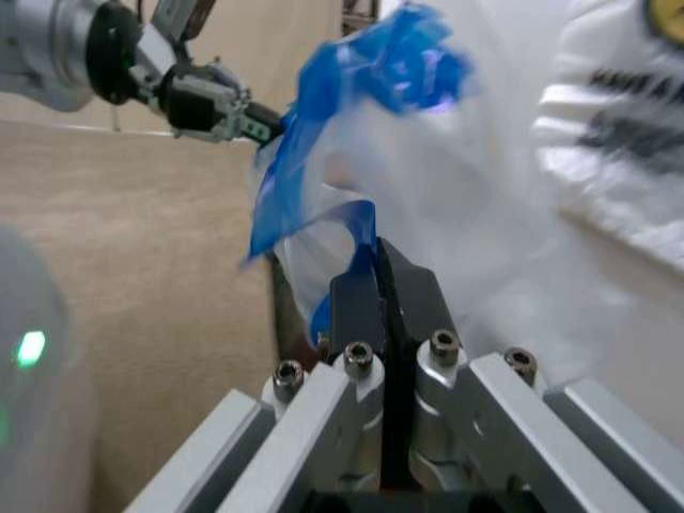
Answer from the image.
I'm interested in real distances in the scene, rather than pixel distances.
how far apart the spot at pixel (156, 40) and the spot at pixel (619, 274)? Approximately 0.579 m.
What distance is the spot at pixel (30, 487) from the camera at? Approximately 0.236 m.
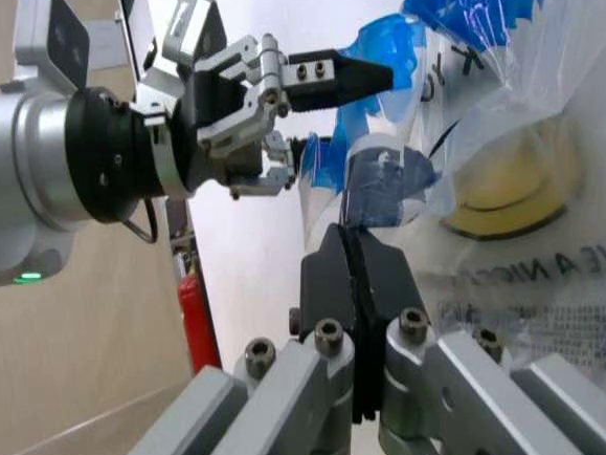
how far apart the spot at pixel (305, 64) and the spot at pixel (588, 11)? Approximately 0.227 m.
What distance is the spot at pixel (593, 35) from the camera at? Approximately 0.259 m.
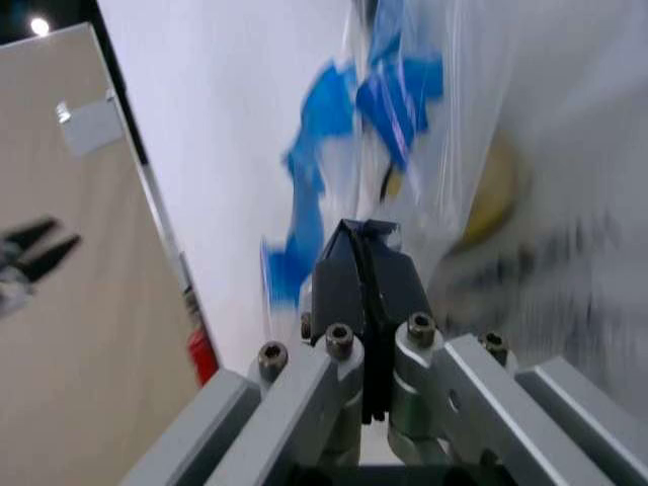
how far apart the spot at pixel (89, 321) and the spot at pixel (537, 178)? Approximately 2.162 m.
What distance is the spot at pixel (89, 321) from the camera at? Approximately 1.822 m.
